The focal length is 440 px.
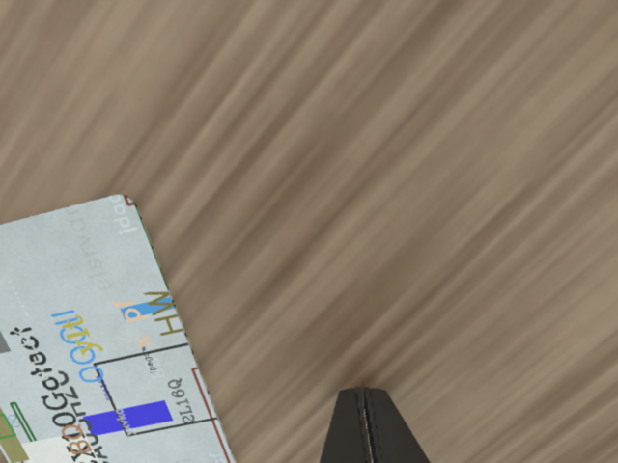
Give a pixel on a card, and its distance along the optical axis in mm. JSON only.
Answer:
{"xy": [97, 345], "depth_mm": 96}

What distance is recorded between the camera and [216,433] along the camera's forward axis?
4.00 inches

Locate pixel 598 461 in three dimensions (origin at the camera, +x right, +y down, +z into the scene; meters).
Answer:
(0.067, 0.053, 0.101)

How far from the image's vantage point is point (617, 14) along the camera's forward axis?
7.3cm

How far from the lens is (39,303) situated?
0.09 meters

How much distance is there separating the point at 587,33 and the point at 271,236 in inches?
2.60

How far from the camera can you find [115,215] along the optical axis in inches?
3.40

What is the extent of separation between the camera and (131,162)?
0.08 metres

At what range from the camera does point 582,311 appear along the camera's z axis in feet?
0.29

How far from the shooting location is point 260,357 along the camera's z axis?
96 millimetres

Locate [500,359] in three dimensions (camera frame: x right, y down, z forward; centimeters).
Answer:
(4.1, 2.7, 9.4)

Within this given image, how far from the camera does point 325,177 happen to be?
8.4cm
